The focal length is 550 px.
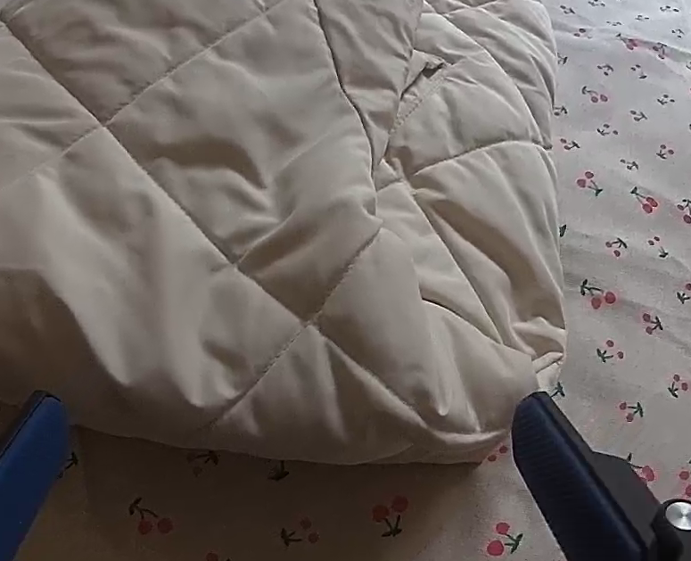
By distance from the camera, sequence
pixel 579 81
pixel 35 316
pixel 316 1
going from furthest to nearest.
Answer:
1. pixel 579 81
2. pixel 316 1
3. pixel 35 316

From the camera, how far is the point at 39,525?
208 millimetres

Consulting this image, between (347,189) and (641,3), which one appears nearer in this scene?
(347,189)

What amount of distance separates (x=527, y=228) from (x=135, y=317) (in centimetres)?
15.4

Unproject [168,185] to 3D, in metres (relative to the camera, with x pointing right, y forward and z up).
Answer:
(-0.057, 0.171, 0.031)

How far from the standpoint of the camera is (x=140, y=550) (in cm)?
20.3

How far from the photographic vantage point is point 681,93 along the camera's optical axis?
343 millimetres

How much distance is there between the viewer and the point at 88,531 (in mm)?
206

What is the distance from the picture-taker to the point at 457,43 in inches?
10.57

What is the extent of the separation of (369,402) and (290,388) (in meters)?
0.023

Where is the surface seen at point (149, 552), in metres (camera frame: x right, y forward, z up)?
(-0.080, 0.203, -0.117)

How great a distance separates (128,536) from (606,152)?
1.124 ft

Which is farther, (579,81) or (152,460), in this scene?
(579,81)

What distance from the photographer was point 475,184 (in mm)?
220

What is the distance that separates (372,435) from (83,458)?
0.474ft

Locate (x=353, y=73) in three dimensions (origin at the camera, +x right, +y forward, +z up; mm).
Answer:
(4, 201, 79)

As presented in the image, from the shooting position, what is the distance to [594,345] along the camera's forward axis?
0.253 m

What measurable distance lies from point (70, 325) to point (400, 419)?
0.099m

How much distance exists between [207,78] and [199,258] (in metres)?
0.067

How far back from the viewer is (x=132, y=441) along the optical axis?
224mm

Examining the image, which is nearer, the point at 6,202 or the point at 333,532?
the point at 6,202

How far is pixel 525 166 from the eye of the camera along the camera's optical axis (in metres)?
0.231

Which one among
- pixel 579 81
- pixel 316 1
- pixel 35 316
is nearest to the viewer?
pixel 35 316
